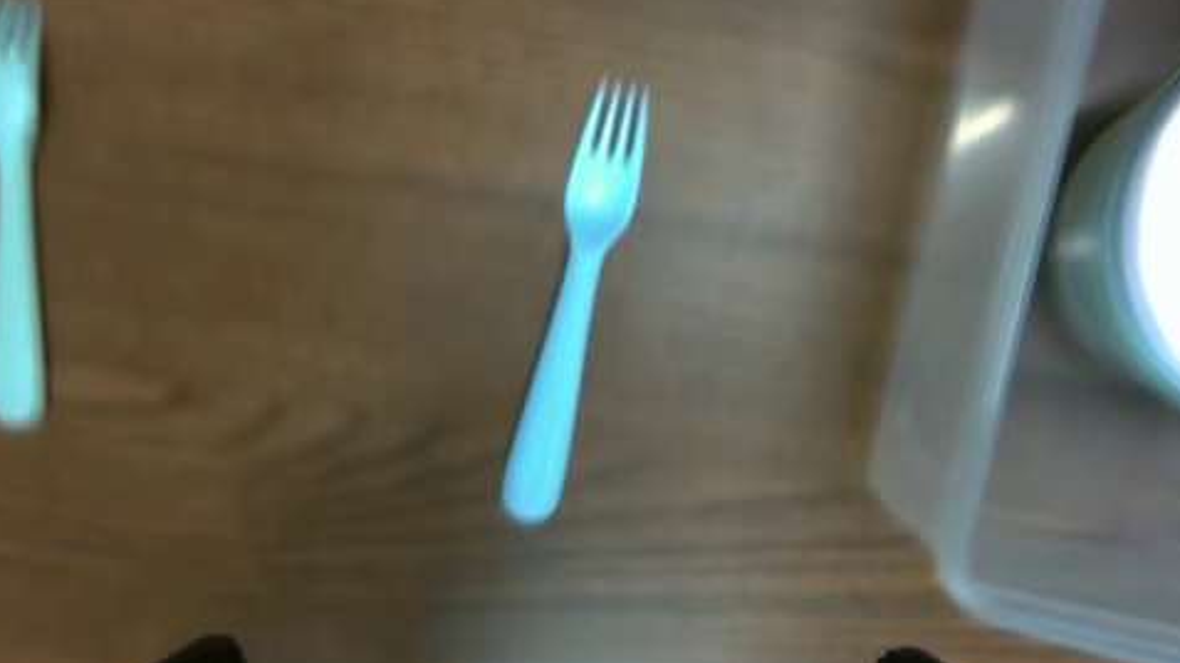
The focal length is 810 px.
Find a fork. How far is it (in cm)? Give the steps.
Location: (609, 154)
Opposite edges: (531, 524), (625, 84)
Size in the image = √((625 - 531)² + (524 - 84)²) = 450 px
Physical size ≈ 16.7 cm
Depth = focal length × physical size / size in the image = 810 × 16.7 / 450 = 30.1 cm
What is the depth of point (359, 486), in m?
0.309
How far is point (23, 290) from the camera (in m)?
0.302
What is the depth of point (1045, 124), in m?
0.289
